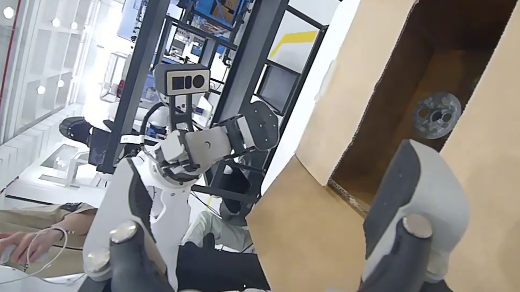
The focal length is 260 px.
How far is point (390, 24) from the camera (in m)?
0.25
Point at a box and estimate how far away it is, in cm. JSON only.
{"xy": [492, 0], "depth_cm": 22.4}
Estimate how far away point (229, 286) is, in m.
0.95
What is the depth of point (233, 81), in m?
1.02
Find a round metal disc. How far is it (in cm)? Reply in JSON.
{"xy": [438, 113], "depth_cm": 29.5}
